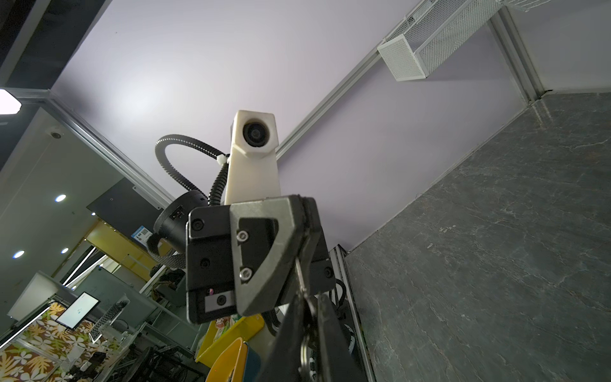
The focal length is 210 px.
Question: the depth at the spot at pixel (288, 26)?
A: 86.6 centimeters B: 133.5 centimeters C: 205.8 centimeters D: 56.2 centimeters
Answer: D

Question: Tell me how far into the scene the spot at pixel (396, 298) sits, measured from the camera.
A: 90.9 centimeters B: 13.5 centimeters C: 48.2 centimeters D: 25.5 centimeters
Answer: C

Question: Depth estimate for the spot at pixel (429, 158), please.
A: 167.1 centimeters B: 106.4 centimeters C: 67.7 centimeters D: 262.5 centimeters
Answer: C

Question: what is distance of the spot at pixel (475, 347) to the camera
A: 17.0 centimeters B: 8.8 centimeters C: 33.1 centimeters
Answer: C

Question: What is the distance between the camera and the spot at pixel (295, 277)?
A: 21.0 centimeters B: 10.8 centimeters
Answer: B

